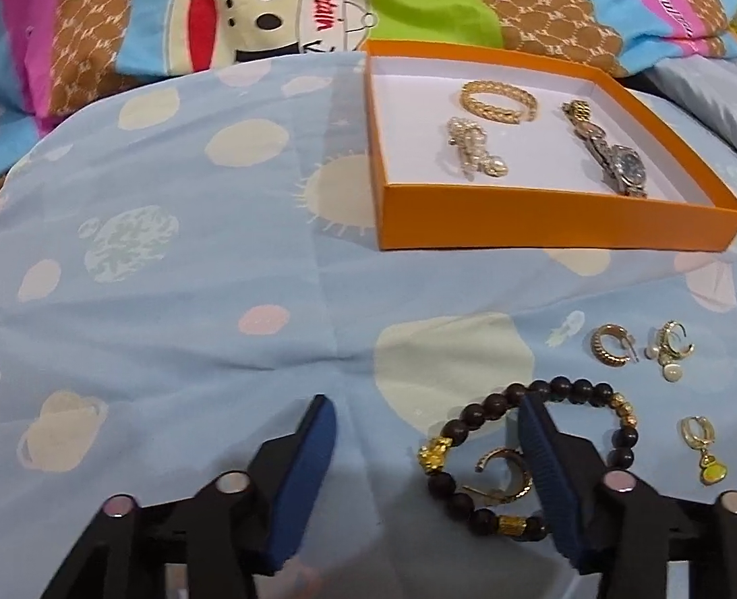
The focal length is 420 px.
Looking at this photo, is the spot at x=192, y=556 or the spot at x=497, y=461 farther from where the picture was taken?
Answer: the spot at x=497, y=461
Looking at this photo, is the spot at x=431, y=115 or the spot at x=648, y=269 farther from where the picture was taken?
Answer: the spot at x=431, y=115
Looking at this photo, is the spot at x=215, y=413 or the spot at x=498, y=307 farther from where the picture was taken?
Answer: the spot at x=498, y=307
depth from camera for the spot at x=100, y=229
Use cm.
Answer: 17.9 cm
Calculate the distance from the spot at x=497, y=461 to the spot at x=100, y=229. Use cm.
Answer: 20.6 cm
